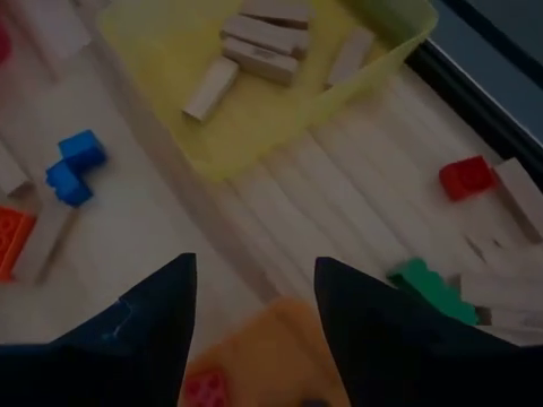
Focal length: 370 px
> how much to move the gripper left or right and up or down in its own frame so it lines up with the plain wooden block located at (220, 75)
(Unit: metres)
Shift 0.016 metres left and 0.049 metres up.
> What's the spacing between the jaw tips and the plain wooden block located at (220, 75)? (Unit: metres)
I estimate 0.297 metres.
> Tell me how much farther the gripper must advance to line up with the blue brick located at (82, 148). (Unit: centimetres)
I'd say 23.3 centimetres.
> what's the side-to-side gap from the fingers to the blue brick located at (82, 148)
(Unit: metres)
Roughly 0.141 metres left.
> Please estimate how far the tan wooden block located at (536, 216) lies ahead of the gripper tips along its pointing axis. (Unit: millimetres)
Approximately 199 millimetres.
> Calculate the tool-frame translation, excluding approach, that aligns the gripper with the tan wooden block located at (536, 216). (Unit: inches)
Move 10.3 inches right and 2.6 inches down.
